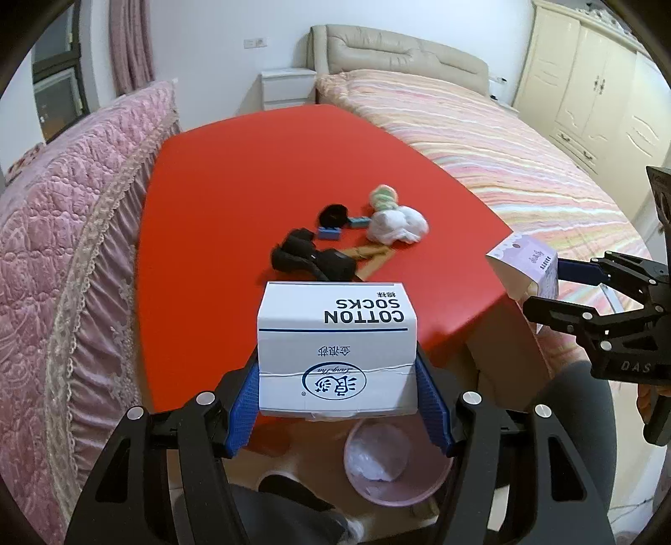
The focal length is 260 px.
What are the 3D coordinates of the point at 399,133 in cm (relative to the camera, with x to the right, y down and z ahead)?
(19.6, -48.8, 71.5)

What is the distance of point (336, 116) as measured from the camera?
58.8 cm

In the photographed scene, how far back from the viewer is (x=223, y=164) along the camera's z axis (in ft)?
1.319

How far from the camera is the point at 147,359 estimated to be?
191 mm

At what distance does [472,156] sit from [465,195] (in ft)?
1.324

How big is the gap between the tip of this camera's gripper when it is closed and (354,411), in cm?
4.0

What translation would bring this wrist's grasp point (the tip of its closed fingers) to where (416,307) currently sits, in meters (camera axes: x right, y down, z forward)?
(0.078, -0.012, 0.120)

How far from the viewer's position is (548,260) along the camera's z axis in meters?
0.146

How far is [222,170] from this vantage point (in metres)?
0.387

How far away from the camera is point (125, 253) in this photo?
1.084 ft

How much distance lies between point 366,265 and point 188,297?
0.192m

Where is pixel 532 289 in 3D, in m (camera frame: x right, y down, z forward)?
(0.127, 0.003, 0.134)

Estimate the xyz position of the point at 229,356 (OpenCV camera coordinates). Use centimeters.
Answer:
(-9.6, 6.3, 20.6)

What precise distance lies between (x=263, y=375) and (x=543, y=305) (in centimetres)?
16.3

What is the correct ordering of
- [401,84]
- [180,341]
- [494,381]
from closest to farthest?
[180,341] < [494,381] < [401,84]

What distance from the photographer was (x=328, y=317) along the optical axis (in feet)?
0.331

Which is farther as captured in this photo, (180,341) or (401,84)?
(401,84)

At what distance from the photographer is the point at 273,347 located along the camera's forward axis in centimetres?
9.7

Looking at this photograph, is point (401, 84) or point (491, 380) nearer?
point (491, 380)

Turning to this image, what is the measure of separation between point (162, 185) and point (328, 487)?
2.436 feet

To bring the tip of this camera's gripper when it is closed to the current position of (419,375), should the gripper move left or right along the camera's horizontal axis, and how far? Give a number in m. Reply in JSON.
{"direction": "right", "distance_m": 0.033}

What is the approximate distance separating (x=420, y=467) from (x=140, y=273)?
641mm

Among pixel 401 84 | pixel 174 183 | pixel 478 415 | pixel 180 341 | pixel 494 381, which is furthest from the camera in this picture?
pixel 401 84

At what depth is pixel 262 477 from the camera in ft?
1.552

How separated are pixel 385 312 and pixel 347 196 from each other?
283mm

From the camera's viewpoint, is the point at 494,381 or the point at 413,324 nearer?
the point at 413,324

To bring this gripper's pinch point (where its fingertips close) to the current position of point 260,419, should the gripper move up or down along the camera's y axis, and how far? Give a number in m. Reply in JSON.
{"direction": "down", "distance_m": 0.071}
